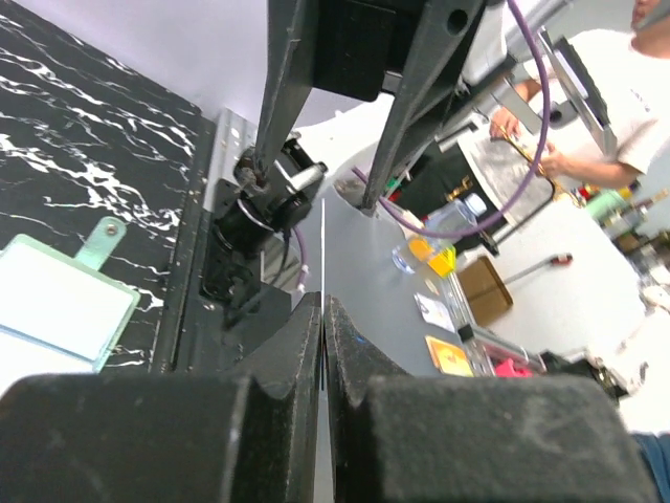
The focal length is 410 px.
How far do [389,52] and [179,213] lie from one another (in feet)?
1.138

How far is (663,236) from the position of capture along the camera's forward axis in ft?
6.701

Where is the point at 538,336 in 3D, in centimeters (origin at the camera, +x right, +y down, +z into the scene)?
(113.3, 43.9, 218.3)

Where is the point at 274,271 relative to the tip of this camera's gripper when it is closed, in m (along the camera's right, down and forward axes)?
(-0.065, 0.003, 0.371)

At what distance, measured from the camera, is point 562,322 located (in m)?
2.124

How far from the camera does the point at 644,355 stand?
2.575ft

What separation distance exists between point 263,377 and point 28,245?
34.0 centimetres

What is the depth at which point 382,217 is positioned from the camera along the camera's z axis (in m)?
0.841

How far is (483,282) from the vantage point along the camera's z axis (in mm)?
2445

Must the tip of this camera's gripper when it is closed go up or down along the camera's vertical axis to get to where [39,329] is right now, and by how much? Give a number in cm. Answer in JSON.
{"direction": "down", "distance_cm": 3.6}

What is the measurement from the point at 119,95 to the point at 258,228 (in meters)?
0.274

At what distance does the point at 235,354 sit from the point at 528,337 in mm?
2189

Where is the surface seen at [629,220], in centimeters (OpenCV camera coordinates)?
(165.5, -18.8, 221.6)

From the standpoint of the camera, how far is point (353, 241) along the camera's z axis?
699mm

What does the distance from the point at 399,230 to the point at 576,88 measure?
0.393m

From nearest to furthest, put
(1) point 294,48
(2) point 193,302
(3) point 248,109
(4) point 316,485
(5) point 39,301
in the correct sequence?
(1) point 294,48 < (5) point 39,301 < (4) point 316,485 < (2) point 193,302 < (3) point 248,109

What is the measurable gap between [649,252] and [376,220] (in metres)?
1.968

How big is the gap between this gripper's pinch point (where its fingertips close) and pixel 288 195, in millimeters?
272

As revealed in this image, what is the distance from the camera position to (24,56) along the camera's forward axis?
1.533ft

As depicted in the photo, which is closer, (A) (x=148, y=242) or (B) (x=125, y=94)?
(A) (x=148, y=242)

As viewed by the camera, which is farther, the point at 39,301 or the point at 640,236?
the point at 640,236

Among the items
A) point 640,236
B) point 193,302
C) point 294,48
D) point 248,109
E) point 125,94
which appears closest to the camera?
point 294,48

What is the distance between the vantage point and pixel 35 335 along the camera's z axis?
0.292m

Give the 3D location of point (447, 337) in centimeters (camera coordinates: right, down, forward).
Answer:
(20.9, 14.4, 71.0)

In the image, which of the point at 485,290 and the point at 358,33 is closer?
the point at 358,33

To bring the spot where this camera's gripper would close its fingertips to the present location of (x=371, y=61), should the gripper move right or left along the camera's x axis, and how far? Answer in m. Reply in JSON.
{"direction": "right", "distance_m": 0.024}

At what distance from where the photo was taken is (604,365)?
0.813 m
